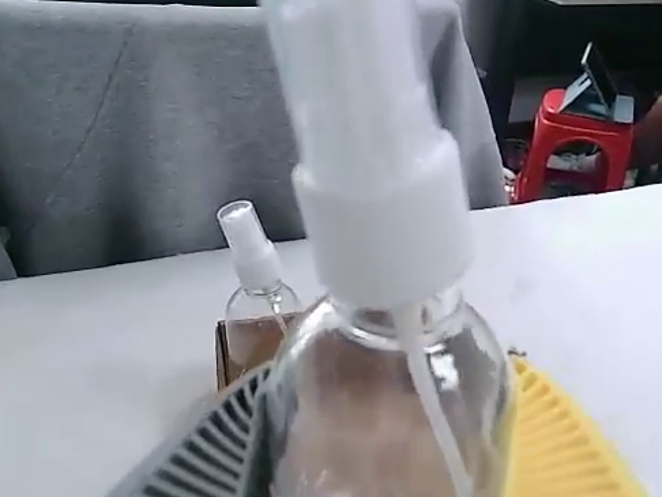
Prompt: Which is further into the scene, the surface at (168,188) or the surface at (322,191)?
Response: the surface at (168,188)

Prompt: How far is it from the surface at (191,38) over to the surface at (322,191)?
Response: ~44.6 centimetres

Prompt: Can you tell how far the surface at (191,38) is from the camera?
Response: ~49.2 centimetres

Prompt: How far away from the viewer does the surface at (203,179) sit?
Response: ~55.0 centimetres

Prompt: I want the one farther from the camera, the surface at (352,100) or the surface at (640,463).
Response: the surface at (640,463)

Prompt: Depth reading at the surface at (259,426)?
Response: ~10.4 centimetres

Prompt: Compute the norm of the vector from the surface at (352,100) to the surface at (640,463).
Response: ~36.7 centimetres

